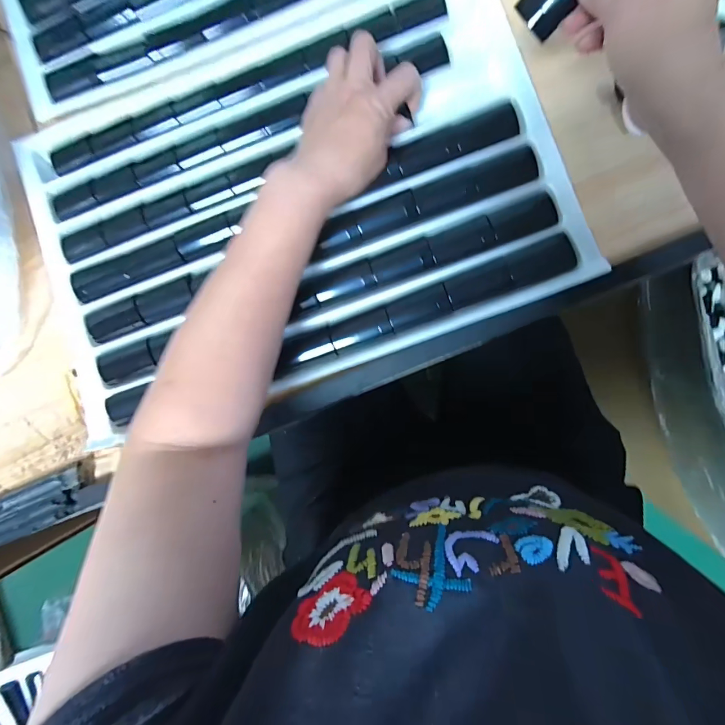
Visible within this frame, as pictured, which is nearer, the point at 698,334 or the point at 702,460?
the point at 698,334

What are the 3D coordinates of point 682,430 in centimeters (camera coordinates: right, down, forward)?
(42.7, 8.8, 50.1)

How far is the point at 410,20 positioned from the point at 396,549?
0.455 m

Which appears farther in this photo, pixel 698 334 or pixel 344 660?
pixel 698 334

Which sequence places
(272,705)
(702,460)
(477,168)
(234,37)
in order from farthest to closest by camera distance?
(702,460), (234,37), (477,168), (272,705)

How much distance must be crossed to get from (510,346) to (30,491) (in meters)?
0.544

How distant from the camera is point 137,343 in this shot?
39.4cm

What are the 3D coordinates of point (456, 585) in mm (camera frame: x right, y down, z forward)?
(55, 126, 227)

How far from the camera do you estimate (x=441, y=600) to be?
8.76 inches

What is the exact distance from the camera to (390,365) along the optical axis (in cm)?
36.4

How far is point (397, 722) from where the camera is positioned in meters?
0.183

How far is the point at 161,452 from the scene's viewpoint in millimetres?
265

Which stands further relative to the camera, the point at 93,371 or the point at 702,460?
the point at 702,460

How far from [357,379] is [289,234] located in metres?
0.144

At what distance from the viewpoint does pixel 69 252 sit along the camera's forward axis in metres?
0.398

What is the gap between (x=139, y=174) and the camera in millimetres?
385

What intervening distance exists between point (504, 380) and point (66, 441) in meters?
0.502

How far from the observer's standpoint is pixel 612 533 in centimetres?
26.8

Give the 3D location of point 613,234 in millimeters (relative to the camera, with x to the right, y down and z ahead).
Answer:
(232, -120, 338)

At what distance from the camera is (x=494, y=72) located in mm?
339

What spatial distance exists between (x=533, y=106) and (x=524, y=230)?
0.373 ft

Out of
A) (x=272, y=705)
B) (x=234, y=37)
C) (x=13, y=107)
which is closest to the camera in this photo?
(x=272, y=705)

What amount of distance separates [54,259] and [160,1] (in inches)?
11.19
